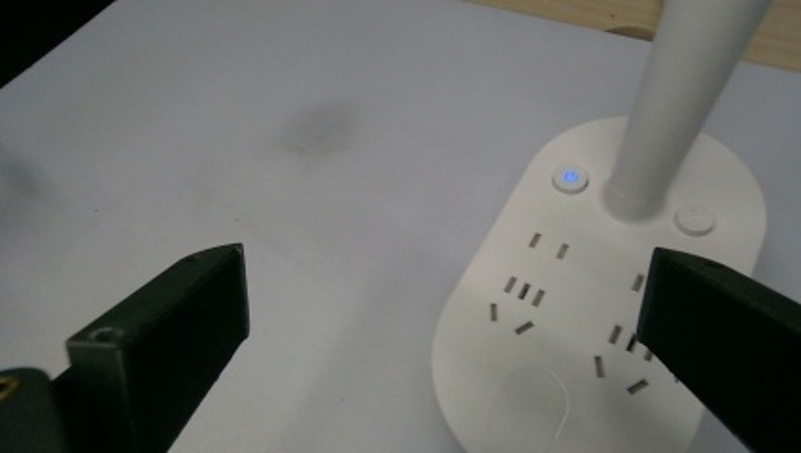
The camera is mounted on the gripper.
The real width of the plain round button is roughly 13 millimeters.
